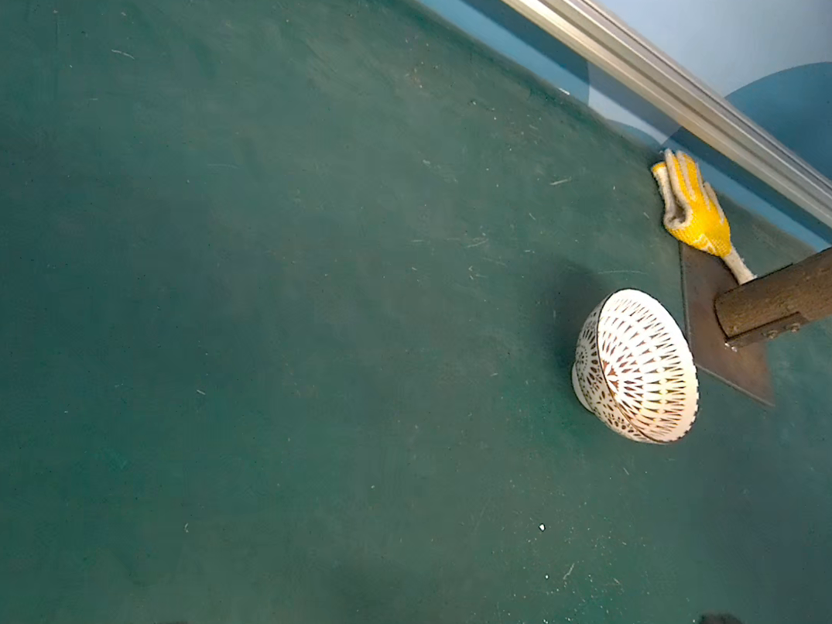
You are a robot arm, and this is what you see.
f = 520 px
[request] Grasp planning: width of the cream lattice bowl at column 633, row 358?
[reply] 11.3 cm
